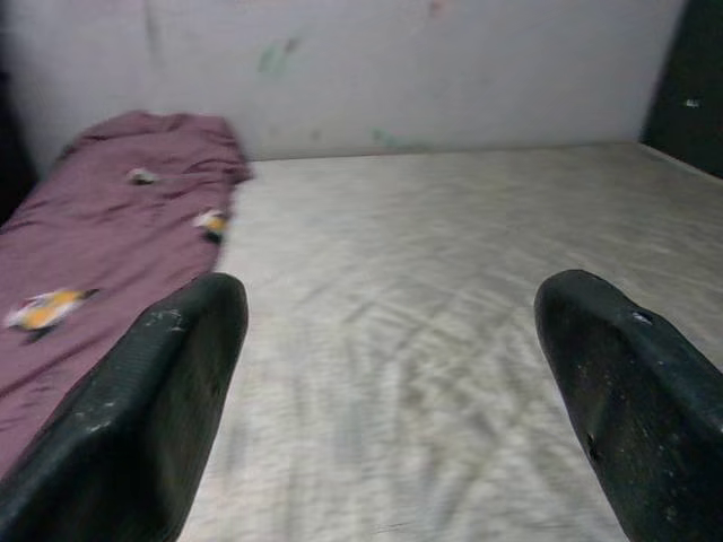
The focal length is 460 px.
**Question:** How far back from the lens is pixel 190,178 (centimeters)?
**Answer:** 102.9 centimeters

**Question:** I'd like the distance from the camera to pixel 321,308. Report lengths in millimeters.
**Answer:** 714 millimeters

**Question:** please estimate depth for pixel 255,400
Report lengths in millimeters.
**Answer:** 562 millimeters

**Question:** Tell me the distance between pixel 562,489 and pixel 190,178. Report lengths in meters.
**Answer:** 0.923 meters

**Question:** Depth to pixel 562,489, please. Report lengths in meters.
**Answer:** 0.463 meters

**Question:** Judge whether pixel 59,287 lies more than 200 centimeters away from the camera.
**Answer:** No

